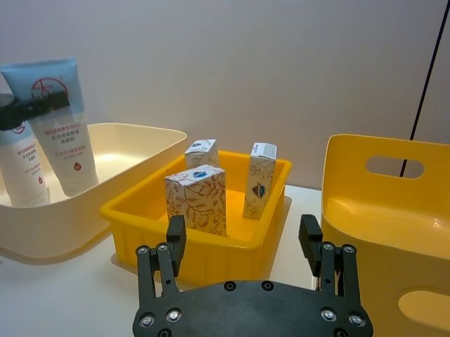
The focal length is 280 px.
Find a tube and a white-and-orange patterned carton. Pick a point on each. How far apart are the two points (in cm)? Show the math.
Tube: pixel (60, 130), depth ~ 33.7 cm
White-and-orange patterned carton: pixel (194, 189), depth ~ 29.5 cm
Offset in the image plane ~ 18.4 cm
Depth offset = 33.7 - 29.5 = 4.2 cm
Straight-line distance = sqrt(offset in the image plane**2 + depth offset**2) = sqrt(18.4**2 + 4.2**2) = 18.9 cm
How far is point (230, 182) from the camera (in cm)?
49.4
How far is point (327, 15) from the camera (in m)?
0.42
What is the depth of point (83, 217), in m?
0.33
